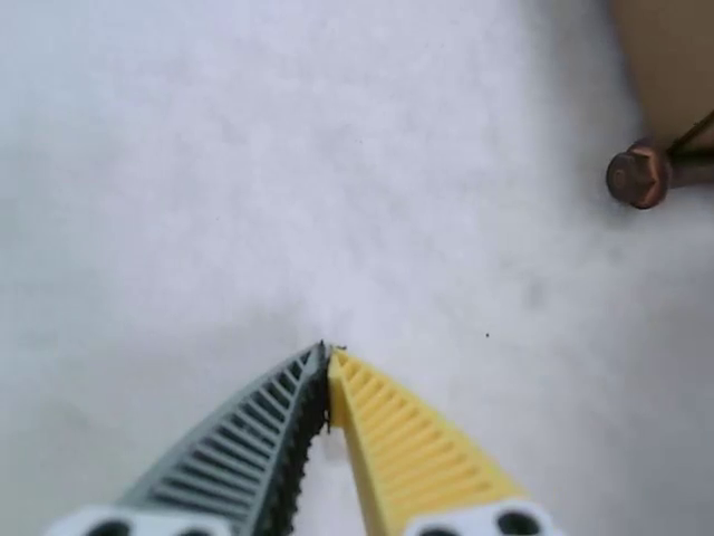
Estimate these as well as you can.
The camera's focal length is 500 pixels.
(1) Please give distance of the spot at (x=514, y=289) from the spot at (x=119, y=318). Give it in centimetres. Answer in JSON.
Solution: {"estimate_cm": 11.8}
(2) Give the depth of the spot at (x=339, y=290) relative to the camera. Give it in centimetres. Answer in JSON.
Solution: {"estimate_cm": 15.2}
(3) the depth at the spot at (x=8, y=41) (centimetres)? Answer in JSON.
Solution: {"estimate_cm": 16.8}
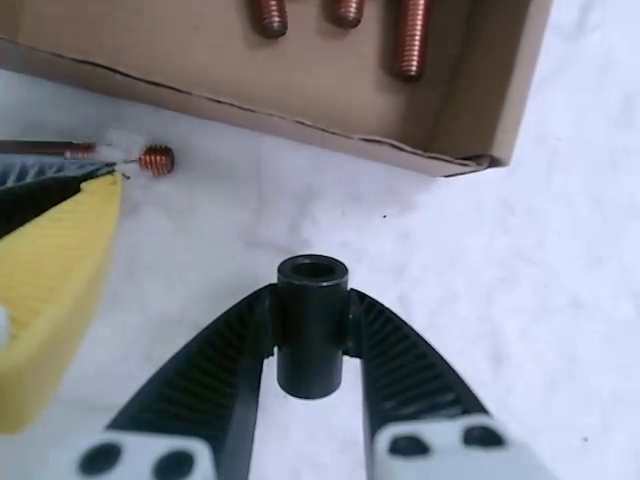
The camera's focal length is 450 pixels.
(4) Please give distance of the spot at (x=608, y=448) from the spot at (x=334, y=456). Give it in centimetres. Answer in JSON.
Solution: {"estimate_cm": 9.8}
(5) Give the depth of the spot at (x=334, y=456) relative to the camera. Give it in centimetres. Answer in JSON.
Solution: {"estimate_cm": 15.6}
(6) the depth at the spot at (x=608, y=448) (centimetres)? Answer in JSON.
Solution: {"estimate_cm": 16.1}
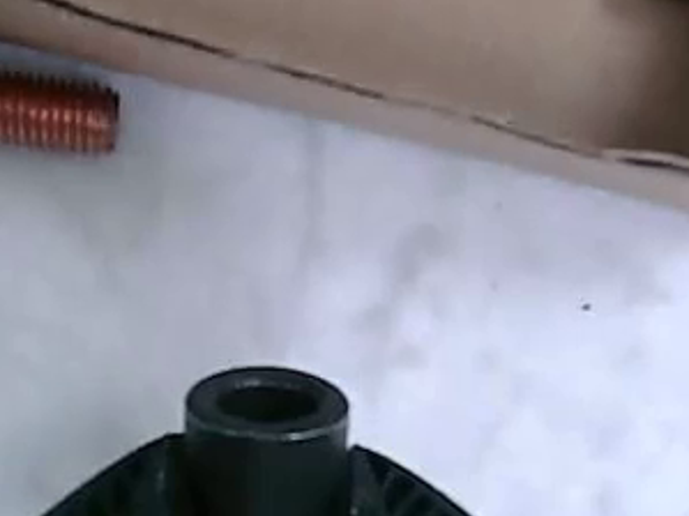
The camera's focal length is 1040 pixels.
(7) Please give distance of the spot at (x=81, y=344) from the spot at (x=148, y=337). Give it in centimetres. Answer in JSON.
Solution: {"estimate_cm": 1.0}
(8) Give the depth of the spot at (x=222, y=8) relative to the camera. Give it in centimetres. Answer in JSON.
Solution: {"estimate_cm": 15.8}
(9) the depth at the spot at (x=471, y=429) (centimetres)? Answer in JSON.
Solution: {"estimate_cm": 15.7}
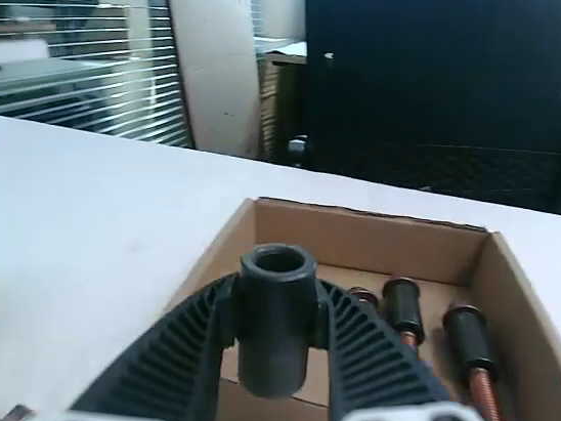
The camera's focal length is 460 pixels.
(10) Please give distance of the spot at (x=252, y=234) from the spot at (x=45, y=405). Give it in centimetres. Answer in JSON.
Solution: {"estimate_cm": 14.3}
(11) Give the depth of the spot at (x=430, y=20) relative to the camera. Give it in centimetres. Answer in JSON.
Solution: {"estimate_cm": 63.5}
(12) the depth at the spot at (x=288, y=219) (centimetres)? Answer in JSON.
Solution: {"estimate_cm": 29.3}
